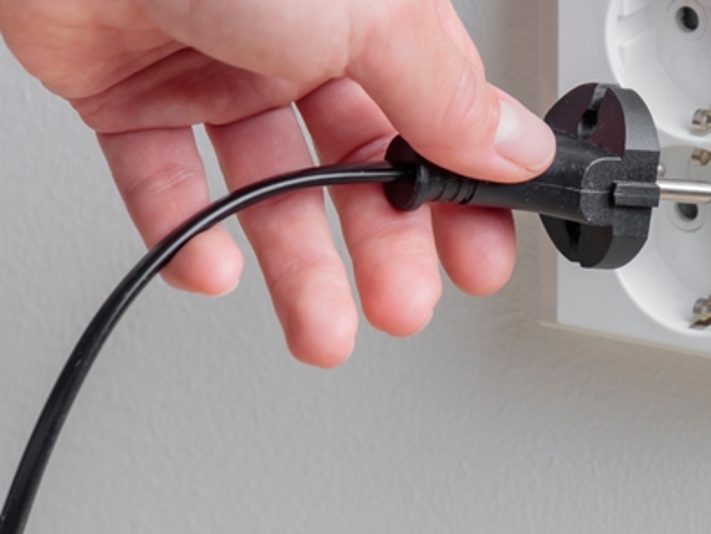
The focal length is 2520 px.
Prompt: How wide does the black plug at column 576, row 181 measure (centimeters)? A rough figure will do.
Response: Best guess: 4 centimeters.

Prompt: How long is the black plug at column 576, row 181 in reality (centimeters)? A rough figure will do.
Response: Maybe 7 centimeters.

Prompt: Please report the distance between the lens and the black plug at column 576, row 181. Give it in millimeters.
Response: 540 millimeters, roughly.

